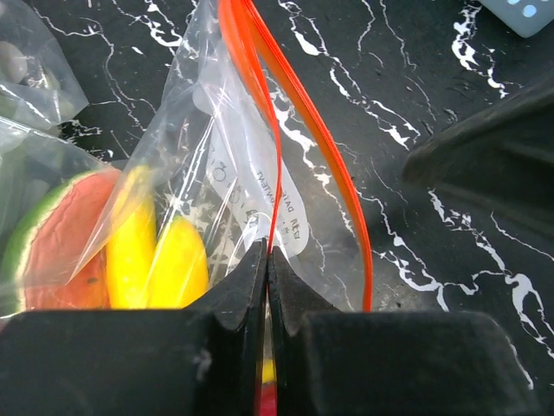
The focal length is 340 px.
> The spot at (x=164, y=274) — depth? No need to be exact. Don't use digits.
nineteen centimetres
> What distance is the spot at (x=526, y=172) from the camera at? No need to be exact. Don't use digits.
eleven centimetres
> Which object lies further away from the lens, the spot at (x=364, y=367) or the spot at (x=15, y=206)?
the spot at (x=15, y=206)
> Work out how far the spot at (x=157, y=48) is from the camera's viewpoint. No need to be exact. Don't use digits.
twenty-six centimetres
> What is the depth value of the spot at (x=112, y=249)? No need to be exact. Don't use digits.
twenty centimetres
